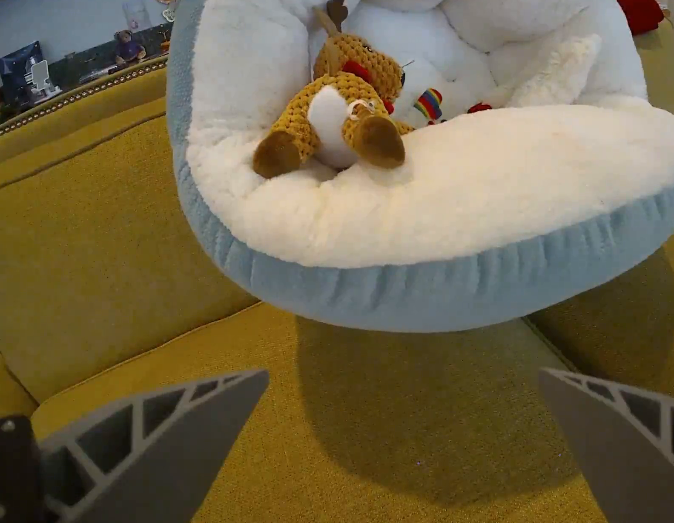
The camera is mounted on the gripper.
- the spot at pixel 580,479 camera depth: 0.243m.
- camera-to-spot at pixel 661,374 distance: 0.297m.
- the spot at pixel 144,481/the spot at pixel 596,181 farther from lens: The spot at pixel 596,181.
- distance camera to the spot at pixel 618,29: 0.396m.
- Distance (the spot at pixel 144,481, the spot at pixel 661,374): 0.385m.
